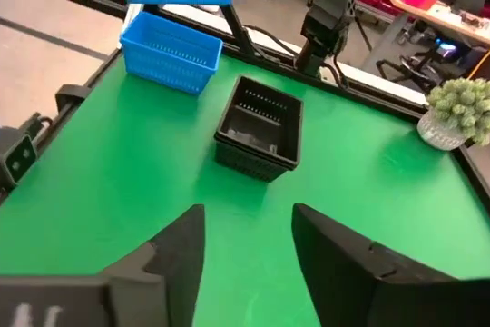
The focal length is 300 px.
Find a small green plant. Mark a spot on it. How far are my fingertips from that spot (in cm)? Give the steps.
Where the fingertips would meet: pixel (249, 216), depth ≈ 10.9 cm
Small green plant: pixel (469, 107), depth ≈ 54.0 cm
Ahead = object depth - fingertip depth = 54.0 - 10.9 = 43.1 cm
Right of the fingertips ≈ 45.0 cm
Down from the fingertips ≈ -12.7 cm
Straight-line distance = √(ahead² + right² + down²) = √(43.1² + 45.0² + (-12.7)²) = 63.6 cm
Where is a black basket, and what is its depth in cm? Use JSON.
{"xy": [258, 134], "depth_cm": 46.7}
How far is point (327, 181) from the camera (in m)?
0.45
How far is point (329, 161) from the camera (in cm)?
48.7
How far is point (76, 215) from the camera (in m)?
0.30
